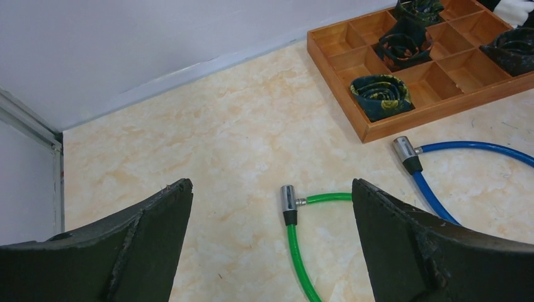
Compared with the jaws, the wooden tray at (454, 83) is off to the right.
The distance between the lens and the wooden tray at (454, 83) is 445 mm.
